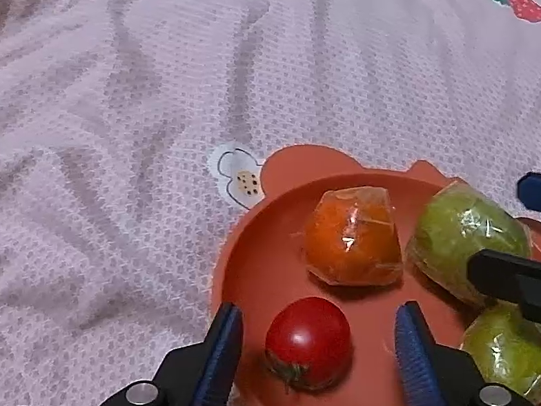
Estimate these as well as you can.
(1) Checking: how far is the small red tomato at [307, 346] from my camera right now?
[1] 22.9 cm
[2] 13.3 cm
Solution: [2]
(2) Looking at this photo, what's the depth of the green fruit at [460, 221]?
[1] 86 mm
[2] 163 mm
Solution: [2]
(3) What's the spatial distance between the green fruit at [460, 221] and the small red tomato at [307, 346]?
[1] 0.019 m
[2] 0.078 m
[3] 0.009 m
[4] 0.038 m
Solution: [2]
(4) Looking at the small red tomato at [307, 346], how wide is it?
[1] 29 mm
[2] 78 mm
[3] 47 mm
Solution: [1]
